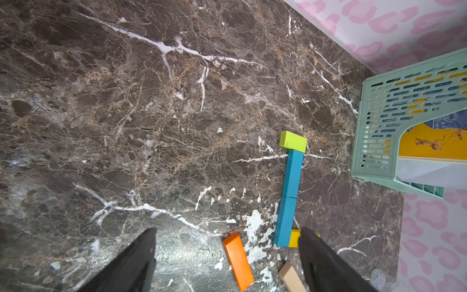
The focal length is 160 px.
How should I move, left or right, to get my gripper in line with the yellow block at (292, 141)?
Right for the yellow block at (292, 141).
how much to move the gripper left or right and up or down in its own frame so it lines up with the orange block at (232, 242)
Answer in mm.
It's 8mm right and 177mm down.
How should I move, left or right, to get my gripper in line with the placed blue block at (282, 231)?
Right for the placed blue block at (282, 231).
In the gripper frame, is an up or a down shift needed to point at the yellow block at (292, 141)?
Move the gripper down.
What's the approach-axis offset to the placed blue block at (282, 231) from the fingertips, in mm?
153mm in the pointing direction.
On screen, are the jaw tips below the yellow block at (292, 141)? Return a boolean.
True.
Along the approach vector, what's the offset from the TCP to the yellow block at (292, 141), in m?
Something like 0.239m.
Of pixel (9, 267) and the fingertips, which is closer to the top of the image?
The fingertips are nearer the top of the image than pixel (9, 267).
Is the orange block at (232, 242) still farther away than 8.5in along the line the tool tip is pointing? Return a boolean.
False
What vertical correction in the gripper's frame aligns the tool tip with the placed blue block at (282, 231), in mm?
You'd move 198mm down.
